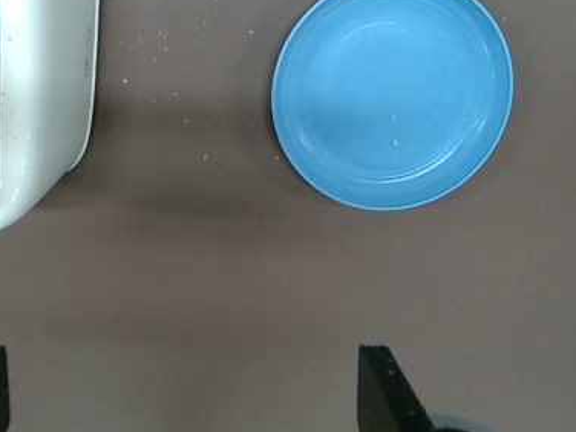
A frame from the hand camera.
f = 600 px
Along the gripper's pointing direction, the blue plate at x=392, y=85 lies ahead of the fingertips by 35 centimeters.
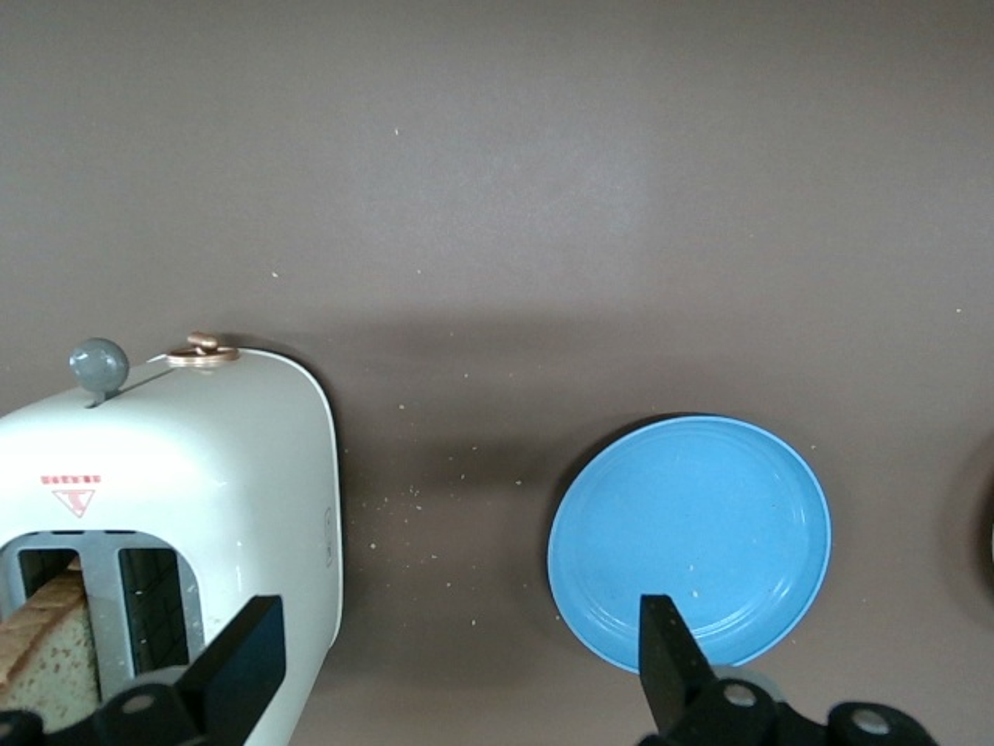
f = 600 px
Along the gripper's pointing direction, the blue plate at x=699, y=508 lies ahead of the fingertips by 26 centimeters.
